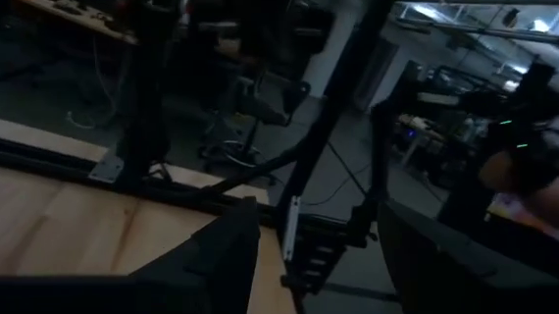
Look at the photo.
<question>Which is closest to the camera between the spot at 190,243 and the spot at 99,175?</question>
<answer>spot at 190,243</answer>
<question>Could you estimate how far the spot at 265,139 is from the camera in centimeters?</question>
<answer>363.5</answer>
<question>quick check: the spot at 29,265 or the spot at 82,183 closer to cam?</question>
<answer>spot at 29,265</answer>
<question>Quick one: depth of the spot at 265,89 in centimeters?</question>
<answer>367.3</answer>
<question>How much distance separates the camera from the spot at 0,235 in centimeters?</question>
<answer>51.3</answer>
